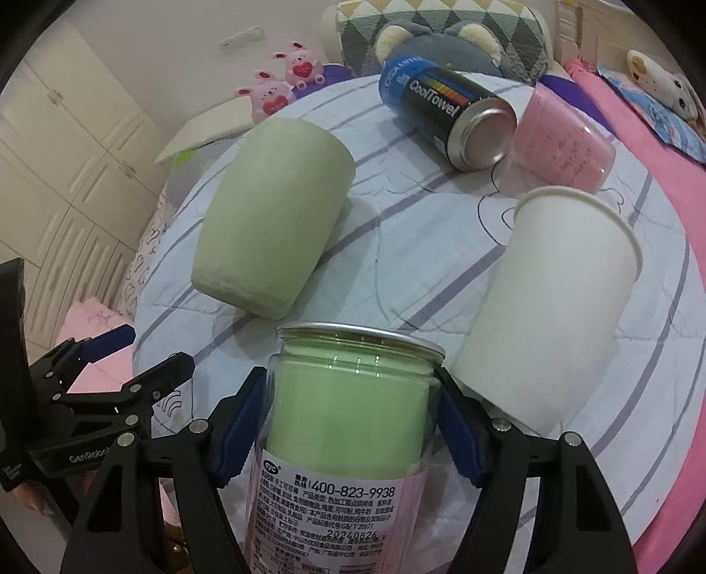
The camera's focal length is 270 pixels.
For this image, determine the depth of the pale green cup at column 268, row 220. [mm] In camera coordinates, the pale green cup at column 268, row 220 has a depth of 119 mm.
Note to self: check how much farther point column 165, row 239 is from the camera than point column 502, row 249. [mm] From the camera, point column 165, row 239 is more distant than point column 502, row 249 by 102 mm.
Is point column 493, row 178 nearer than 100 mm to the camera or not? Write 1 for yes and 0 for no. 0
